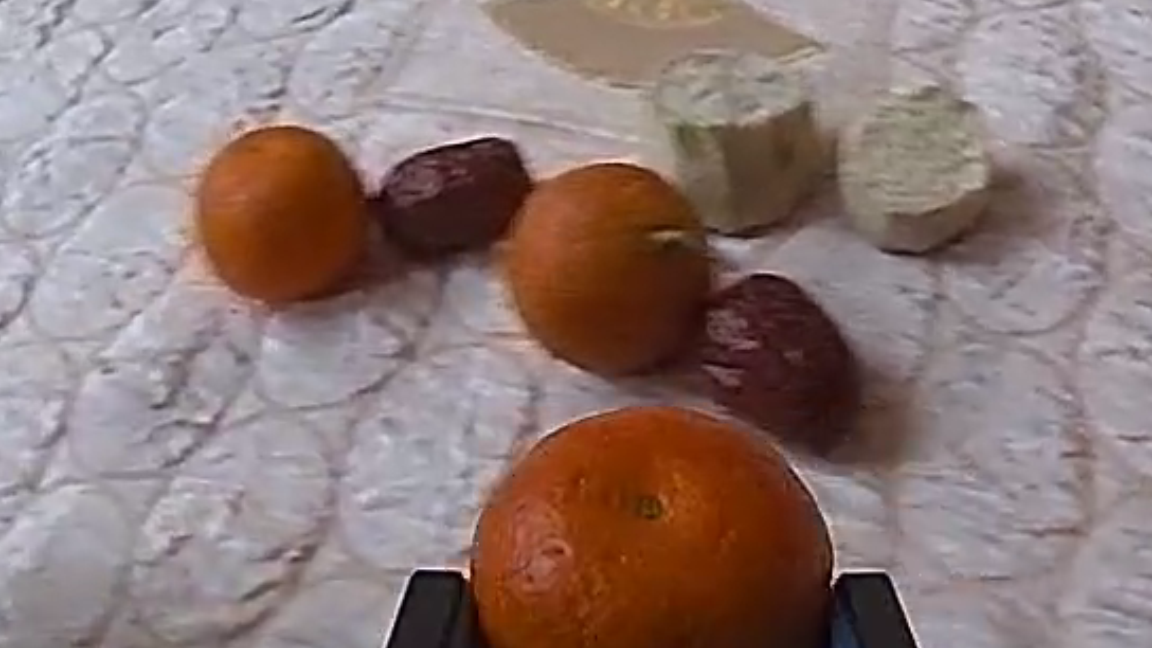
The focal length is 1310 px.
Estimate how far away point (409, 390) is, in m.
0.214
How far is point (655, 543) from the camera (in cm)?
11.0
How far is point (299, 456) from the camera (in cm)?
20.6
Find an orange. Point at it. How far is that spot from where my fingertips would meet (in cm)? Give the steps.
Where the fingertips would meet: pixel (633, 644), depth ≈ 12.9 cm
Orange: pixel (655, 562), depth ≈ 10.9 cm
Forward = object depth − fingertip depth = 10.9 − 12.9 = -2.0 cm
Right of the fingertips ≈ 0.2 cm
Down from the fingertips ≈ -1.3 cm
Total distance = √(forward² + right² + down²) = √((-2.0)² + 0.2² + (-1.3)²) = 2.4 cm
